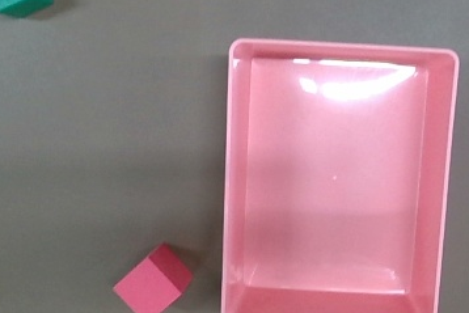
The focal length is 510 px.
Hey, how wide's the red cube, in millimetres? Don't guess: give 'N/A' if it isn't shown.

Roughly 79 mm.

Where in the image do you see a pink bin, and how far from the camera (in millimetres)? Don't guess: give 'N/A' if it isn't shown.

(339, 193), 641 mm

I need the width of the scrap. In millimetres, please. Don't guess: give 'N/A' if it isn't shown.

N/A

